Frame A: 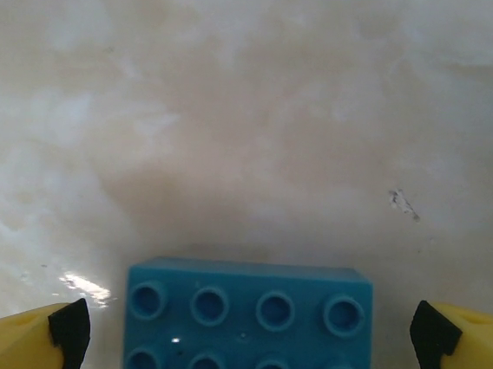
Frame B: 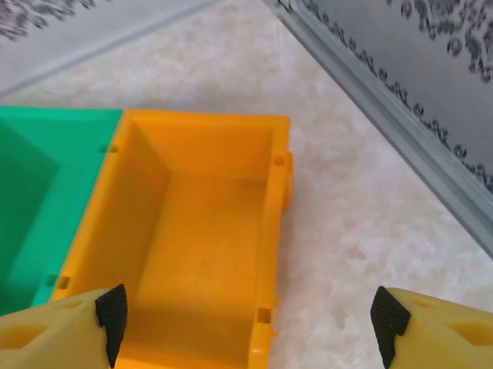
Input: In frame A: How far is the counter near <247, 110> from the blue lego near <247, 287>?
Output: It's about 0.055 meters.
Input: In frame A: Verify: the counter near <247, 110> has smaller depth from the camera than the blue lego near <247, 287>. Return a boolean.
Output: False
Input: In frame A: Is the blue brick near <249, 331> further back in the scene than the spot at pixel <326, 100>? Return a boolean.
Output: False
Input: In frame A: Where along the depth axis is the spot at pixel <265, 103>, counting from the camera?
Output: Roughly 0.109 meters.
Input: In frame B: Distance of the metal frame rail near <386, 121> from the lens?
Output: 0.293 meters or so.
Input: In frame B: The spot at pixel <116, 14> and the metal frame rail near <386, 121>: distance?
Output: Best guess: 0.344 meters.
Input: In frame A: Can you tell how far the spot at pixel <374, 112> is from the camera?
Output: It's roughly 0.105 meters from the lens.
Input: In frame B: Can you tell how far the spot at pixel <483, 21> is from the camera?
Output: Roughly 0.218 meters from the viewpoint.
